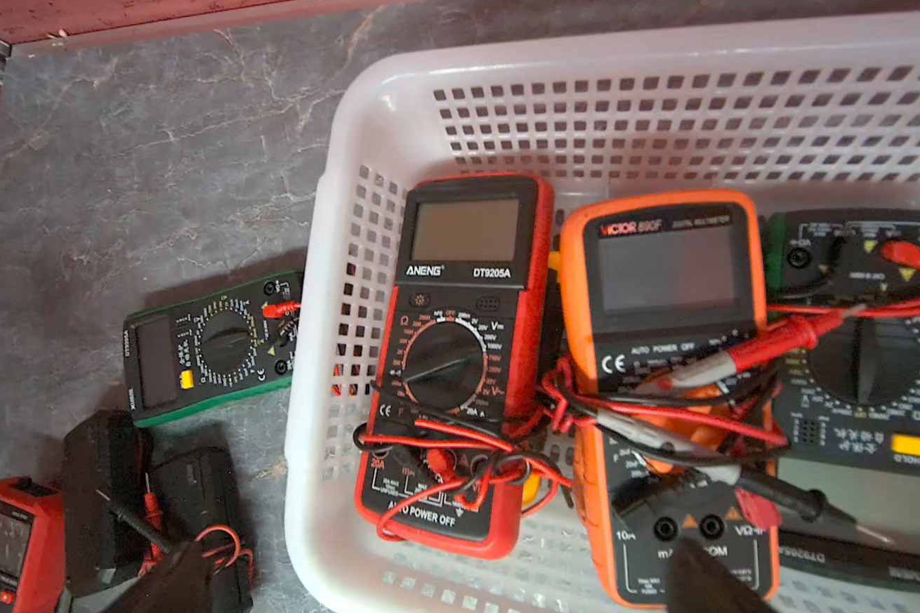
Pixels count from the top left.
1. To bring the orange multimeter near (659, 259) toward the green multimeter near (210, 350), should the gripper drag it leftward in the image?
Yes
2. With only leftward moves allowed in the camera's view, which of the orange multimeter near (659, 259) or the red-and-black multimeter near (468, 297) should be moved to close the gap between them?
The orange multimeter
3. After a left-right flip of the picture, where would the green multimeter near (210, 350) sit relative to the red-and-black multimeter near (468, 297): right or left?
Right
